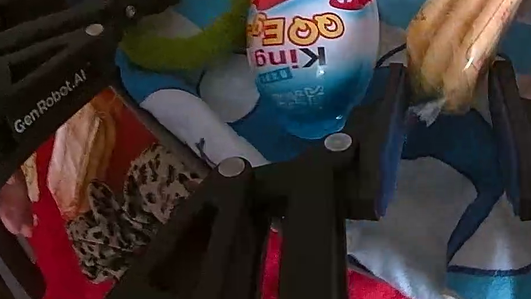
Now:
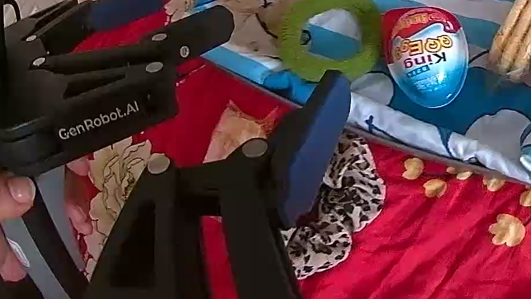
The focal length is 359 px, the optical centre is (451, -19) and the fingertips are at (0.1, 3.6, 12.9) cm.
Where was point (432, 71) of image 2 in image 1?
[298, 80]
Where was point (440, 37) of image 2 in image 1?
[320, 17]
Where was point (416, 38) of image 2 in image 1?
[277, 13]
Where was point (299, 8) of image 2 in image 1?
out of view
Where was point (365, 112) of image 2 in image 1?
[198, 129]
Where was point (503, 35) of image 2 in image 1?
[433, 9]
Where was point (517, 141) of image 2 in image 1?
[442, 241]
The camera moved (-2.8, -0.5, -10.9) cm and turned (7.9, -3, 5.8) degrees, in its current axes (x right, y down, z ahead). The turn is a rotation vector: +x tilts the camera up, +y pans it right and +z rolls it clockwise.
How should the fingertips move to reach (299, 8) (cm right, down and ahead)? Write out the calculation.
In image 1: out of view, so can't triangulate
Depth by eye ≈ 23.2 cm
Right of the camera ≈ -10.5 cm
Down from the camera ≈ 1.9 cm
Offset = (right, down, depth) - fingertips = (-10.5, 1.9, 23.2) - (0.1, 3.6, 12.9) = (-10.6, -1.7, 10.3) cm
Would the fingertips close on that exact spot? no
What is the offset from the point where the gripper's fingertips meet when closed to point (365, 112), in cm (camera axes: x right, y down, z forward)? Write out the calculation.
In image 1: (198, 129)
Lens distortion: too large to triangulate
Depth by eye ≈ 19.9 cm
Right of the camera ≈ -5.1 cm
Down from the camera ≈ 7.8 cm
Offset = (right, down, depth) - fingertips = (-5.1, 7.8, 19.9) - (0.1, 3.6, 12.9) = (-5.2, 4.2, 7.0) cm
Would the fingertips close on that exact spot? no
